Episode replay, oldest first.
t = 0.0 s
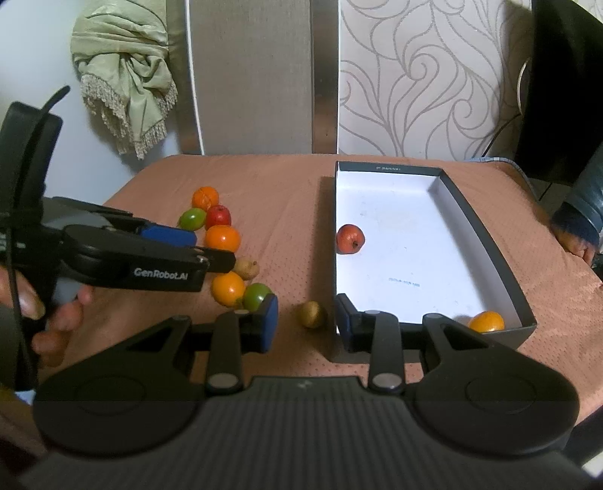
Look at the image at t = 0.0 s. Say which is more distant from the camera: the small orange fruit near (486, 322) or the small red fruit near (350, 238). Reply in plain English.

The small red fruit is farther.

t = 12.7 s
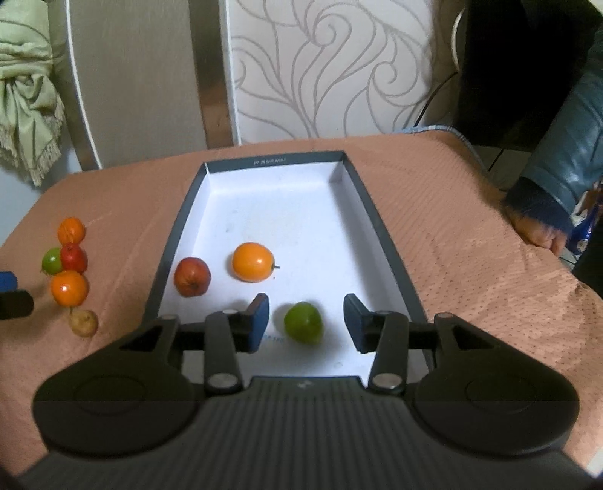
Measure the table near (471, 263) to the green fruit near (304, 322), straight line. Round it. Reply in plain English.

Around 0.18 m.

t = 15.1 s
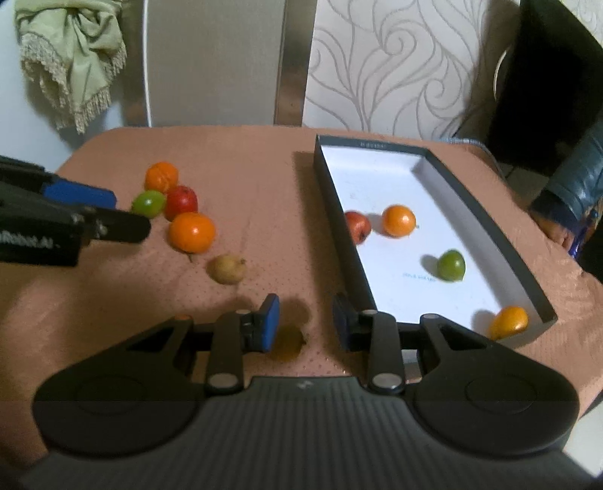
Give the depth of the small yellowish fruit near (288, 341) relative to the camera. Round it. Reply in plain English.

Its depth is about 0.18 m.

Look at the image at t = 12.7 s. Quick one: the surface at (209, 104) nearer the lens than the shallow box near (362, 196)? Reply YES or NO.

NO

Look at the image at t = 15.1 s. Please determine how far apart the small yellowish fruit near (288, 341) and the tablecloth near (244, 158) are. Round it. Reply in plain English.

Estimated: 0.27 m.

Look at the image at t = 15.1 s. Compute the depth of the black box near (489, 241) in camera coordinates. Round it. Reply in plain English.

Looks like 0.26 m.

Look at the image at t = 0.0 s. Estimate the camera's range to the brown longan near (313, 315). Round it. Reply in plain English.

I'd estimate 0.22 m.

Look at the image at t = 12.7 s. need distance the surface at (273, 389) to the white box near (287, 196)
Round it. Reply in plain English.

Approximately 0.28 m.

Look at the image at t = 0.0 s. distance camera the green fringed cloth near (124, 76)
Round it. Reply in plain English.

Maybe 0.43 m.

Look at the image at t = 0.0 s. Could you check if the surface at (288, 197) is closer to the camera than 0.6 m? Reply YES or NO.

YES

